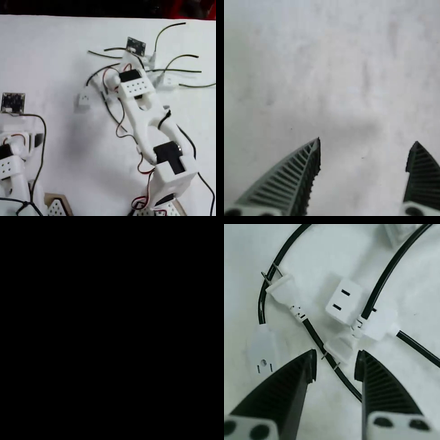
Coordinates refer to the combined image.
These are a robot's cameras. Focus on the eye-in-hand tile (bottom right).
Depth of the loose plug at pixel (339, 350) from the viewer? 6.5 inches.
Depth of the outlet socket at pixel (341, 301) from the viewer? 6.0 inches.
Depth of pixel (402, 418) from the viewer? 3.1 inches.
Depth of pixel (363, 362) from the viewer? 4.7 inches.
